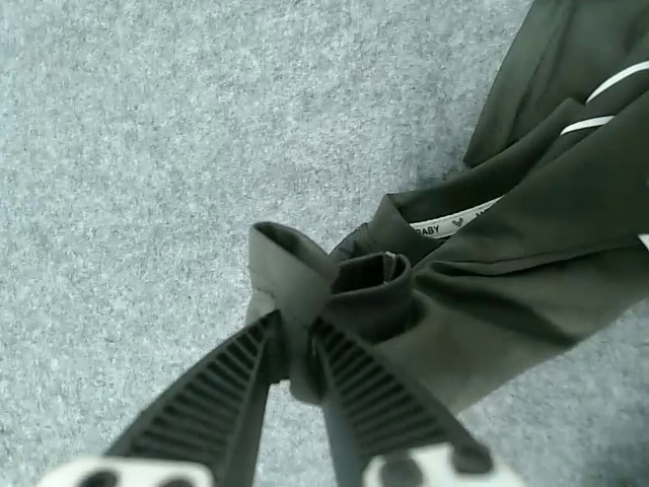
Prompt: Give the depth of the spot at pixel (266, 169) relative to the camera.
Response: Estimated at 28.2 cm.

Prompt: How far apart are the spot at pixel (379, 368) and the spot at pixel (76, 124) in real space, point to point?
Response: I'd say 32.7 cm.

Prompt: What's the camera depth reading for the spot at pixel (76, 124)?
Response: That's 33.9 cm.

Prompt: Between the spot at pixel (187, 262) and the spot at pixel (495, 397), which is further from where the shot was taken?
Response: The spot at pixel (187, 262) is further.

